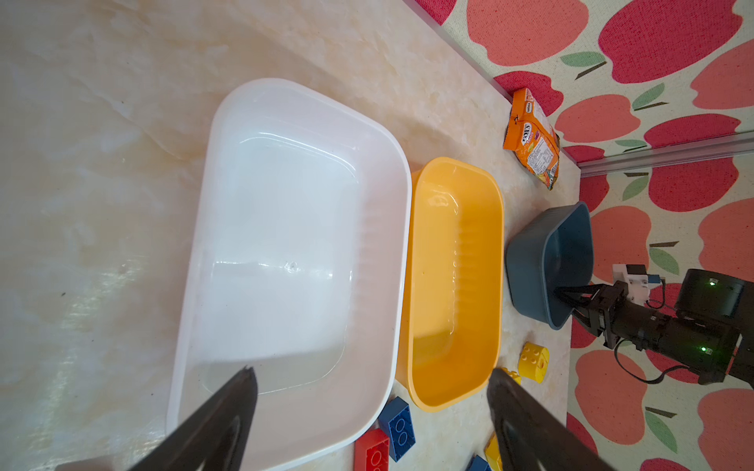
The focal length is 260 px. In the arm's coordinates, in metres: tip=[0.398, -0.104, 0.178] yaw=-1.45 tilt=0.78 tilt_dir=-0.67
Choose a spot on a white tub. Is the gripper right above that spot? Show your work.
White tub: at (286, 224)
Going straight down, the gripper lands at: (259, 302)
Error right in the image ≈ 0.022 m
Error up in the image ≈ 0.063 m
Image right, in the arm's axes = (cos(yaw), sin(yaw)) = (cos(-1.45), sin(-1.45)) = (0.121, -0.993)
Image up, in the arm's axes = (-sin(yaw), cos(yaw)) = (0.993, 0.121)
Move = error right × image right + error up × image up = 0.022 × (0.121, -0.993) + 0.063 × (0.993, 0.121) = (0.065, -0.014) m
Target = tip + move = (0.398, -0.104) + (0.065, -0.014) = (0.463, -0.118) m
Distance to move = √(0.065² + (-0.014)²) = 0.066 m
Lined up (within 0.02 m)? 0.066 ≥ 0.02, so no
